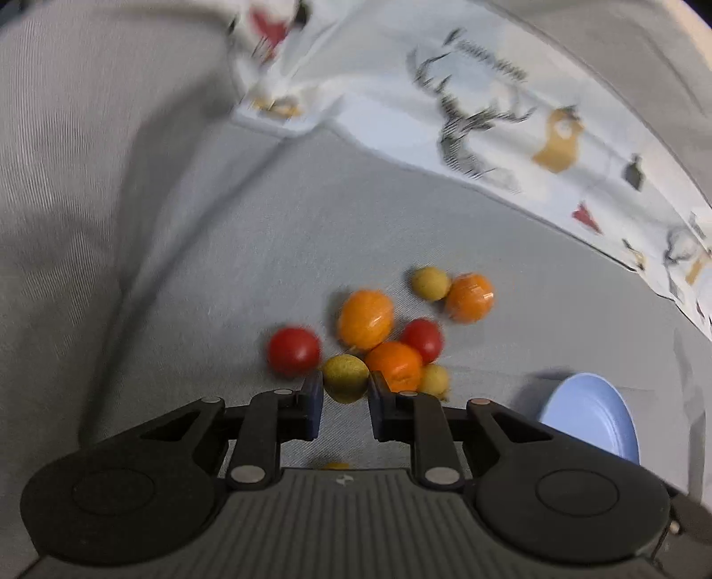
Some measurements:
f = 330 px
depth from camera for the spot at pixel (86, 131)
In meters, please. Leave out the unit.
0.093
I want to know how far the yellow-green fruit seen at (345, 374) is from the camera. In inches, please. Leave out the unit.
5.7
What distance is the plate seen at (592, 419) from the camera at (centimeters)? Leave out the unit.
24.9
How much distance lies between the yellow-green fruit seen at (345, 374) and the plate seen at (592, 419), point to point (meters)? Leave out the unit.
0.281
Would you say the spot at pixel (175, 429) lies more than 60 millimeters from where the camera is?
Yep.
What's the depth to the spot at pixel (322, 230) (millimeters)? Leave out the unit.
255
